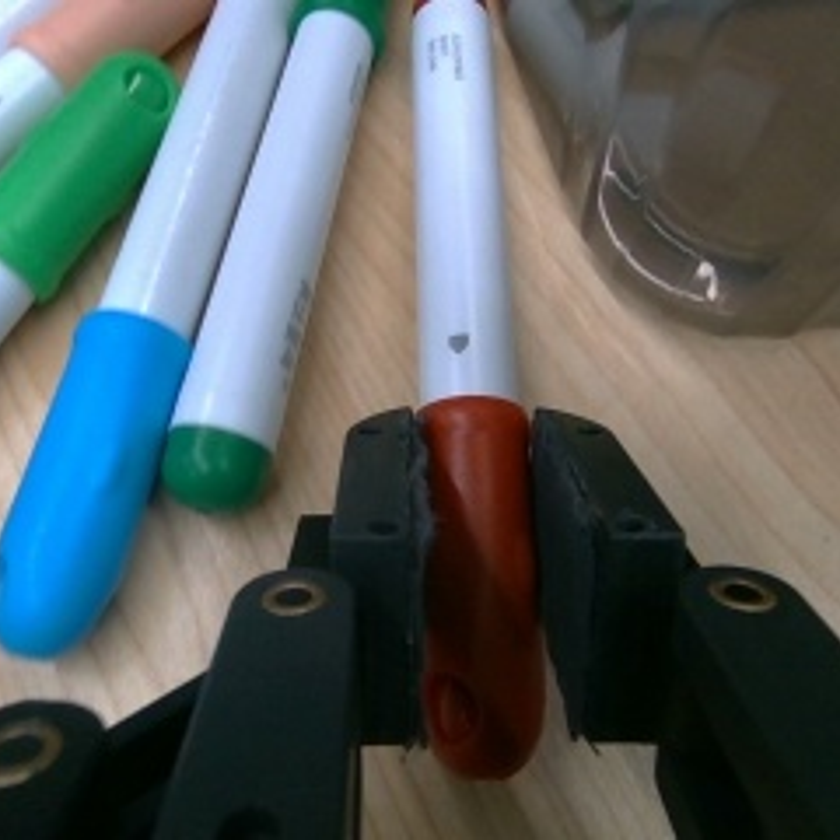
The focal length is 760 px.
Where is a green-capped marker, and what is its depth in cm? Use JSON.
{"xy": [257, 264], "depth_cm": 11.5}
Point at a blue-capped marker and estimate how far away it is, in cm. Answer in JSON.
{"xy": [117, 369], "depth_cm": 10.6}
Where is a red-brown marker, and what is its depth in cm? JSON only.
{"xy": [467, 376], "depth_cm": 9.5}
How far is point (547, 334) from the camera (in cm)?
12.6
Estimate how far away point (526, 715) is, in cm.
8.2
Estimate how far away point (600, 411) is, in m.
0.120
